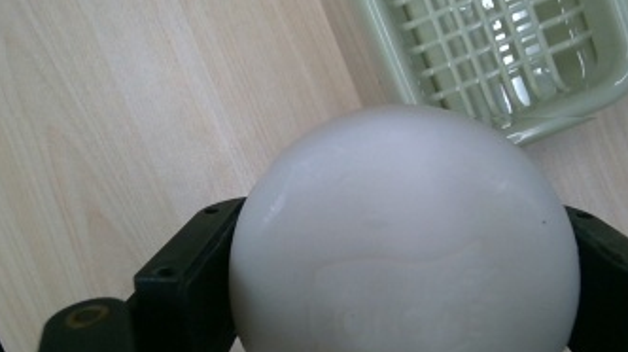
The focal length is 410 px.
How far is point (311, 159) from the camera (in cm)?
6.9
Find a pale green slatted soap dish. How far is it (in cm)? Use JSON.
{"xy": [507, 42], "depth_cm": 15.7}
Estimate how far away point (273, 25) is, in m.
0.178
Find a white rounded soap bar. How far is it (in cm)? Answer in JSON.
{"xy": [403, 258], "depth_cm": 6.6}
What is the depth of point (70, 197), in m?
0.187
